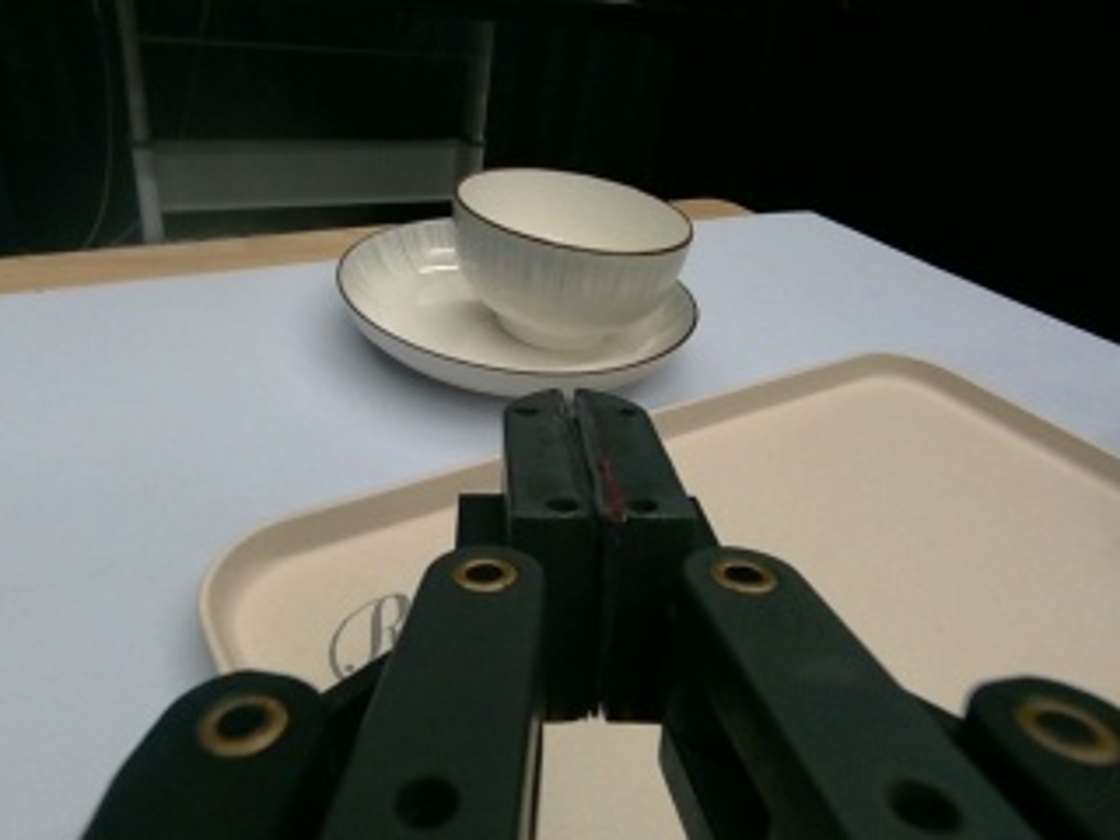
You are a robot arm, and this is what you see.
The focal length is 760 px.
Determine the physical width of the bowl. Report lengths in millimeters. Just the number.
100
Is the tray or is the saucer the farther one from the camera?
saucer
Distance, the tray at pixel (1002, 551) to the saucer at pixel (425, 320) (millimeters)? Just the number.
274
